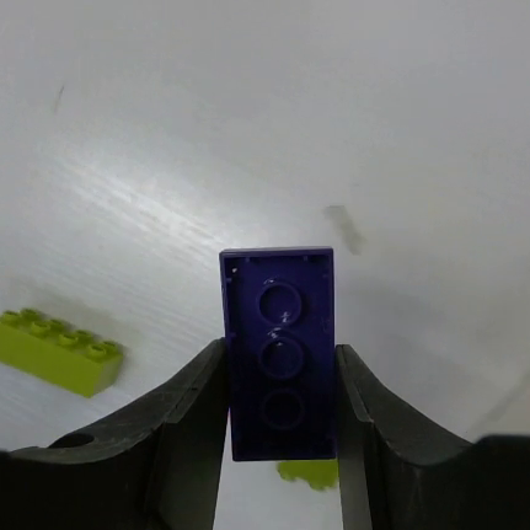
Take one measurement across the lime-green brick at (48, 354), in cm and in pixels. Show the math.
True size ≈ 3.3 cm
Edge pixels: (39, 378), (62, 321)
Apparent size = √((62 − 39)² + (378 − 321)²) = 61 px
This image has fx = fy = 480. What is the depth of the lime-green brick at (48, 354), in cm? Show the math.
Distance = focal length × true size ÷ apparent size = 480 × 3.3 ÷ 61 = 26.0 cm
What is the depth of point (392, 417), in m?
0.087
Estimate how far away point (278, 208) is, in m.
0.263
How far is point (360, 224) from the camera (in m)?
0.262
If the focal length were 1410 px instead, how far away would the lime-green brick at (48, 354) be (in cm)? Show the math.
Distance = focal length × true size ÷ apparent size = 1410 × 3.3 ÷ 61 = 76.3 cm
